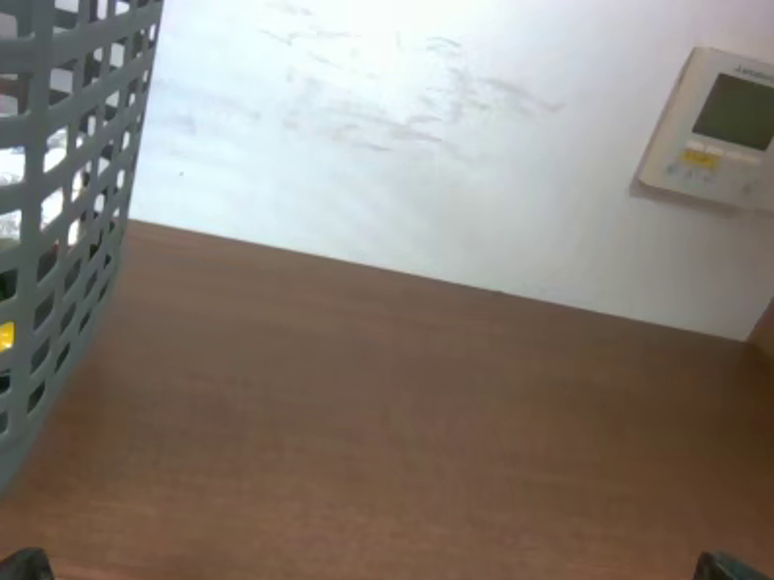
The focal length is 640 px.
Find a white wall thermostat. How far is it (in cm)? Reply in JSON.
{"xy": [728, 139], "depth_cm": 58.6}
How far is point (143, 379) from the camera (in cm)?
39.6
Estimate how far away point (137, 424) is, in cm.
36.0
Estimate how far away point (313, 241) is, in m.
0.61
